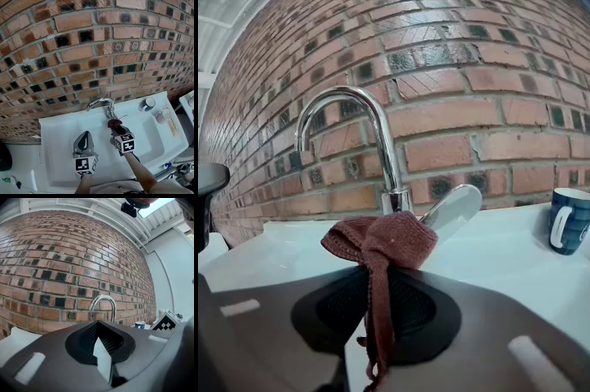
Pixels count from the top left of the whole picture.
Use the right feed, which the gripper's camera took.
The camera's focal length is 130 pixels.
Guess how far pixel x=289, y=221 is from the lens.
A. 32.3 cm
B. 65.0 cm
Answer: A
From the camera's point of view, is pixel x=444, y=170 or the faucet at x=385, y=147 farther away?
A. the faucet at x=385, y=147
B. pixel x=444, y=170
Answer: B
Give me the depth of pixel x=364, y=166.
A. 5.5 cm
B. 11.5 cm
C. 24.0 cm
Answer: C
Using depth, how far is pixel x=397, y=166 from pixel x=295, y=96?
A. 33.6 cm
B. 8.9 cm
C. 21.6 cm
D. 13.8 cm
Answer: A
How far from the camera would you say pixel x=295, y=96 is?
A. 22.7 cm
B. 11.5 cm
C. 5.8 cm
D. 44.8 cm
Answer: A
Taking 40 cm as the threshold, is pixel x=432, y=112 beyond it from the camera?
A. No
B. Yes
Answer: A
